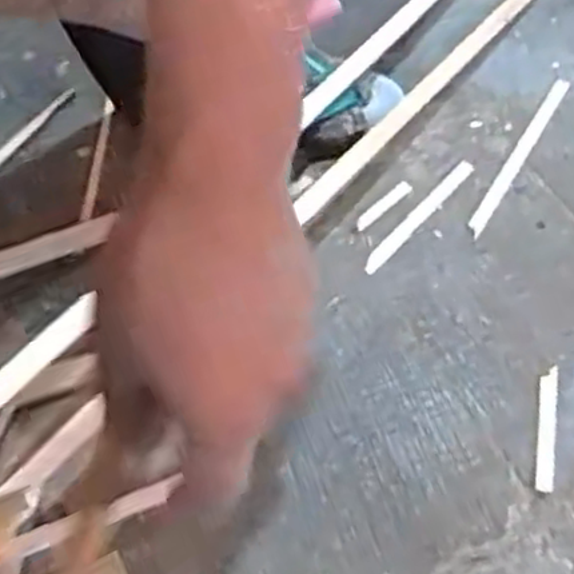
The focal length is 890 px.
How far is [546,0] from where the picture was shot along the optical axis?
922mm

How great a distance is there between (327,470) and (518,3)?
1.810 feet

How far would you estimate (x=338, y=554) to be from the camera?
0.630 metres

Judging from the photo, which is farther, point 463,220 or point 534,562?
point 463,220

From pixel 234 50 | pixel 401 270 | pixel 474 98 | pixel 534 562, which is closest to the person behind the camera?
pixel 234 50

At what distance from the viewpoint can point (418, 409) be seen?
0.685 meters

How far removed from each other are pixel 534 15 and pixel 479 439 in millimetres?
485

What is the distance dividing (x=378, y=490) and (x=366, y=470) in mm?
17

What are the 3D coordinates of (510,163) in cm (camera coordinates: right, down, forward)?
(20.3, -11.2, 79.5)

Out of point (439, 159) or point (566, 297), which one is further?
point (439, 159)

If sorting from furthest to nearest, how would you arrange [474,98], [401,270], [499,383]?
[474,98]
[401,270]
[499,383]

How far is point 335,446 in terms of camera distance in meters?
0.672

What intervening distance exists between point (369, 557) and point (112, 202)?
394 mm

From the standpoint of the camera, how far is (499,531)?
2.052 ft

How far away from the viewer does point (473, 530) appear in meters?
0.628

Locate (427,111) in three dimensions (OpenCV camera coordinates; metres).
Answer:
(0.136, -0.170, 0.847)

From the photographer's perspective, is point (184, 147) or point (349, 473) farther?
point (349, 473)

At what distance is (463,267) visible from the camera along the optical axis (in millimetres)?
745

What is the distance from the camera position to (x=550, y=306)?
719 millimetres

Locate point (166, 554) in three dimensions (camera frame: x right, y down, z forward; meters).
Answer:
(-0.083, 0.185, 0.634)

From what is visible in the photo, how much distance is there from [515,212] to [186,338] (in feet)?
1.703

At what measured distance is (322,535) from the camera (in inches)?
25.13

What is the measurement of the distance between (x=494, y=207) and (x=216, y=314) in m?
0.507
